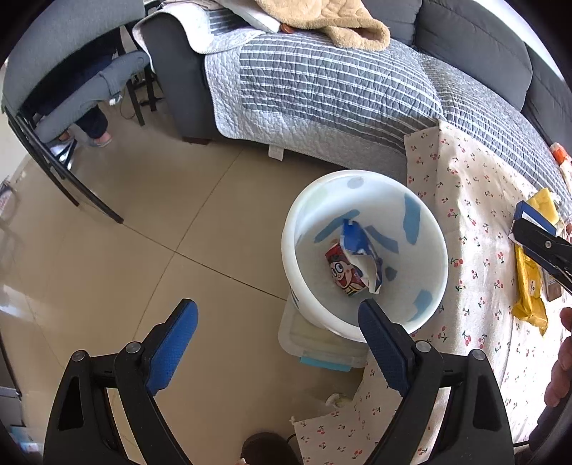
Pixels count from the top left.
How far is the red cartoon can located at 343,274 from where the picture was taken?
~13.7 inches.

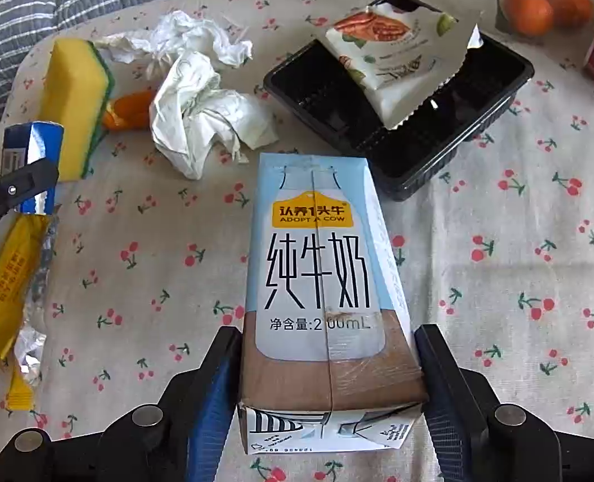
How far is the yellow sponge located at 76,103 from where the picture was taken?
~8.8 inches.

